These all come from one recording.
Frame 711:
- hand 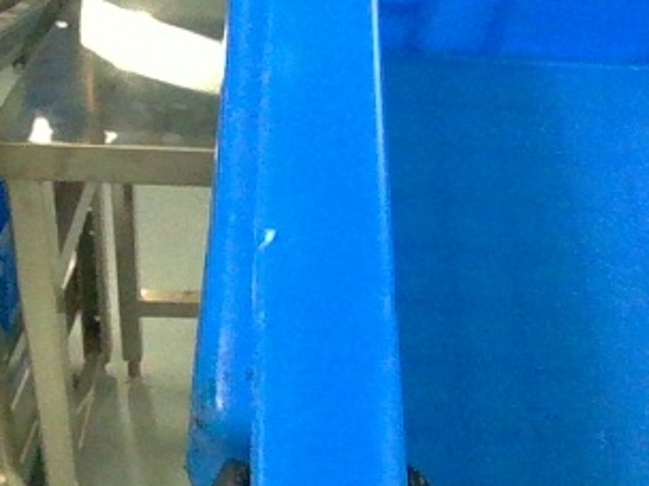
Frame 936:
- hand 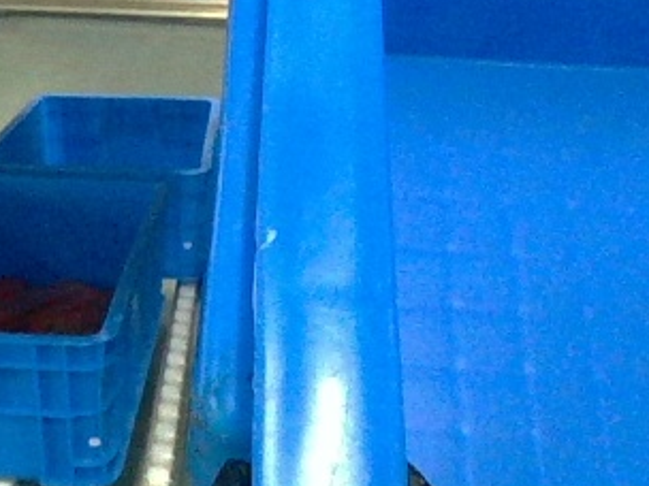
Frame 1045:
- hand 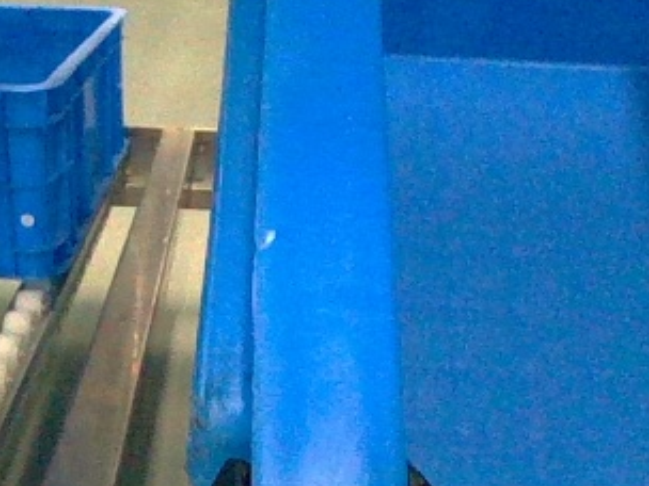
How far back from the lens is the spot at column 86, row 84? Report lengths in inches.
I'd say 29.8 inches.

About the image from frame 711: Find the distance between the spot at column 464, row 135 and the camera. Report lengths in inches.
I'd estimate 12.3 inches.

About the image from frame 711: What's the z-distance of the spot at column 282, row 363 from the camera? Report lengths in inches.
The camera is 3.4 inches from the spot at column 282, row 363.

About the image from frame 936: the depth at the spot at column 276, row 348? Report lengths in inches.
It's about 3.6 inches away.

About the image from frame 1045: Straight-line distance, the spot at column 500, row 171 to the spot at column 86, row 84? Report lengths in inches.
21.0 inches

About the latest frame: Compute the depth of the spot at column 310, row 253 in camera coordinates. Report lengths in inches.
Around 3.7 inches.

